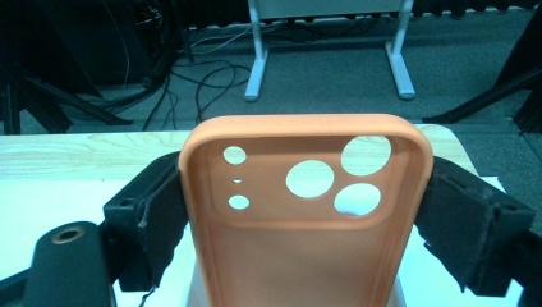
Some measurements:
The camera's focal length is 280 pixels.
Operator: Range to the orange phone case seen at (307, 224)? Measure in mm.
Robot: 98 millimetres.
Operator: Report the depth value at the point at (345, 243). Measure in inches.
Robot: 4.0 inches.
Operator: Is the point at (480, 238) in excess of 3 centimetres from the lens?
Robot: Yes.
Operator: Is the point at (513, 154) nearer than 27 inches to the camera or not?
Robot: No.
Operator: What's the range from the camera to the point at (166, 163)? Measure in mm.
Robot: 85 millimetres.
